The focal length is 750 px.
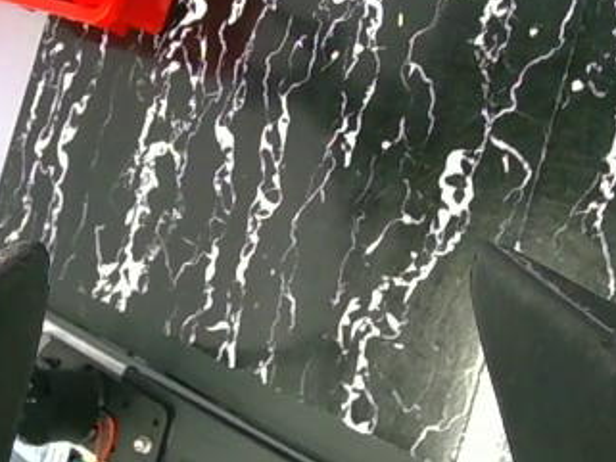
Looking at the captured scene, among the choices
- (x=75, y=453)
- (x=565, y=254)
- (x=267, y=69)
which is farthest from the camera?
(x=75, y=453)

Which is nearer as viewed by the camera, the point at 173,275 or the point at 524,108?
the point at 524,108

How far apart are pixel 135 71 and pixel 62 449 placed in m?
0.36

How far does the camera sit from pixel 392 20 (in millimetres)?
556

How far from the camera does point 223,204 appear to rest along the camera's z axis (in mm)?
628

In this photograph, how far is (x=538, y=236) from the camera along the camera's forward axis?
47.5cm

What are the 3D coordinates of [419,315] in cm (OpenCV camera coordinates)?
(7.4, 5.6, 51.5)

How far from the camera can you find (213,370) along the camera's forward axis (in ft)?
2.00

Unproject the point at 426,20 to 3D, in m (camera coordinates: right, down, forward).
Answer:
(0.086, -0.153, 0.539)

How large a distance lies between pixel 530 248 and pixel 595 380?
0.39 meters

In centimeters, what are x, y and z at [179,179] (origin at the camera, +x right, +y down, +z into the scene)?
(-11.4, -4.6, 66.1)

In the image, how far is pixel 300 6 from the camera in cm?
60.9

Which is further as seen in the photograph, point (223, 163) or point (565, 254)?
point (223, 163)

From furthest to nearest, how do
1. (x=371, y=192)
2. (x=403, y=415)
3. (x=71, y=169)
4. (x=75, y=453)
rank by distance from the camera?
1. (x=71, y=169)
2. (x=75, y=453)
3. (x=371, y=192)
4. (x=403, y=415)

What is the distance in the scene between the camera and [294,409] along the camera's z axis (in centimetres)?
56.2

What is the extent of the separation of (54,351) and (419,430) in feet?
1.21

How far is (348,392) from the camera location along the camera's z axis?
0.54m

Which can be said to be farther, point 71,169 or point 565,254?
point 71,169

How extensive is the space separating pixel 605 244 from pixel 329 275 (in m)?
0.19

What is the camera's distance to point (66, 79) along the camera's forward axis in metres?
0.78

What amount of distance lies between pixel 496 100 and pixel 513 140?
31mm

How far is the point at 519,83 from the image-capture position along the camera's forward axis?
0.49 meters
